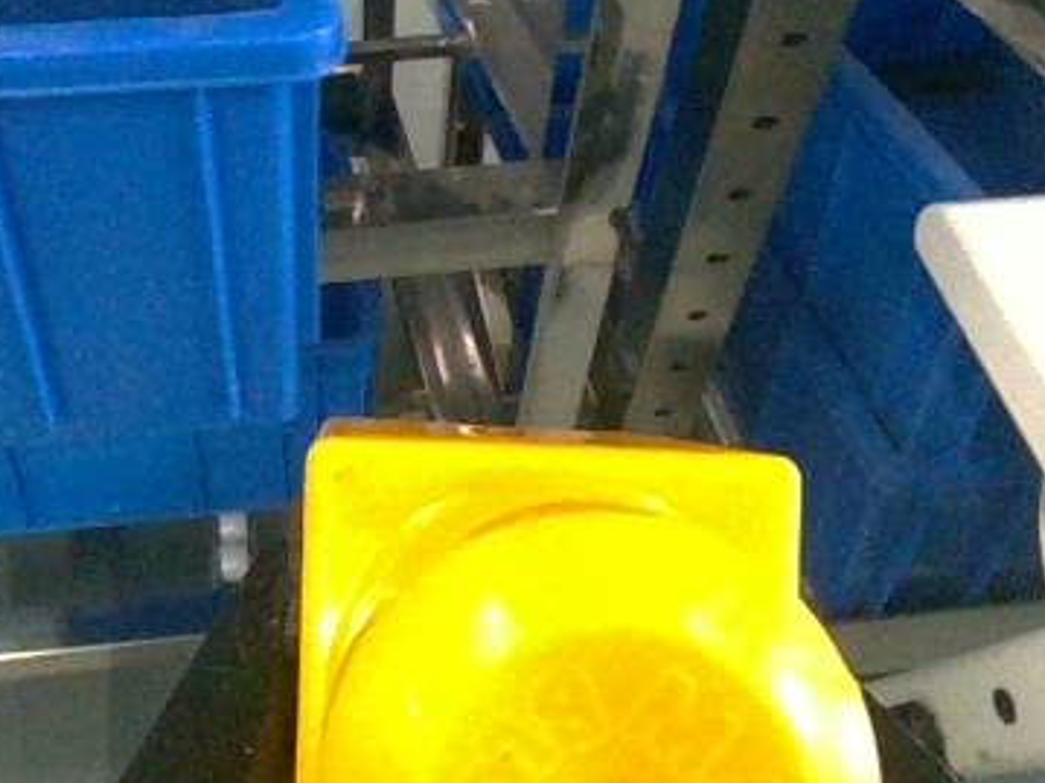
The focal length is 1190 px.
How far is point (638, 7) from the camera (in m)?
0.486
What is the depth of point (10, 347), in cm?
39.1
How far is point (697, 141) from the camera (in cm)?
60.2
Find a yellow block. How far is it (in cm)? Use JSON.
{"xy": [589, 775], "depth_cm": 6.4}
